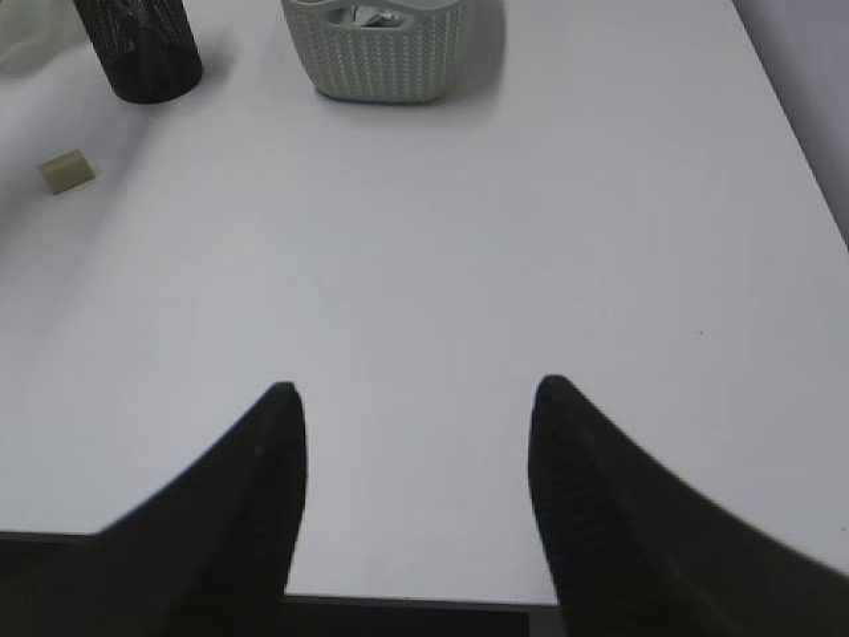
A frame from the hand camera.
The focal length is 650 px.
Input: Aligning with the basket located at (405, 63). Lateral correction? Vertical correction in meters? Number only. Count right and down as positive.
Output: -0.004, -0.028
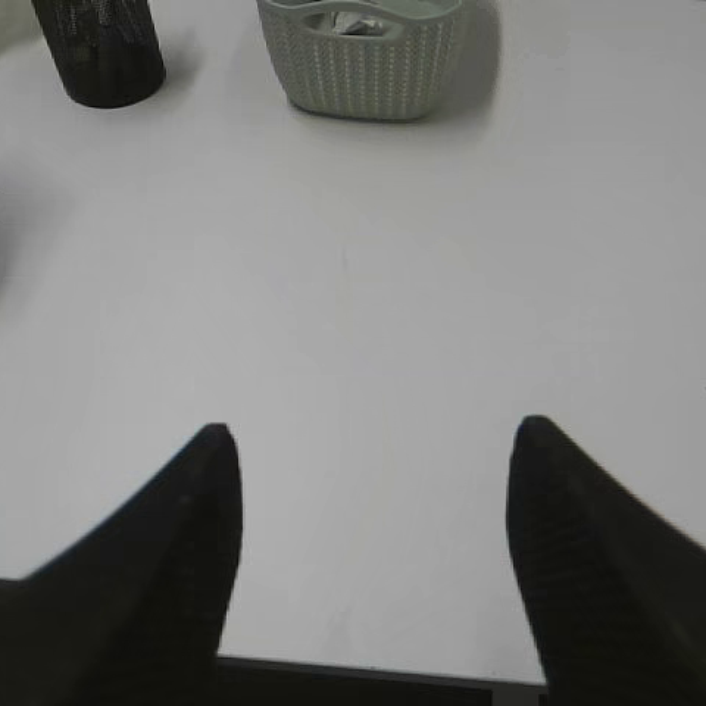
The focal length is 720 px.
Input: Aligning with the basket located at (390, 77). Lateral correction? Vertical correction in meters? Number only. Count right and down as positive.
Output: +0.016, -0.024
